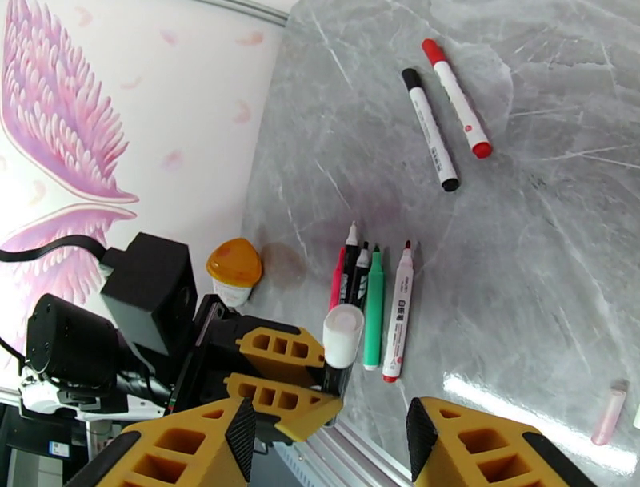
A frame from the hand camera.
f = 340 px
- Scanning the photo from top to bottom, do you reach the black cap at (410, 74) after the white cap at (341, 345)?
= no
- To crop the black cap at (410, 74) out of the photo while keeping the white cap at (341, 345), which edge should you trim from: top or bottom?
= top
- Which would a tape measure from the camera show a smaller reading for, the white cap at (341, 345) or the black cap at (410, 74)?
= the white cap
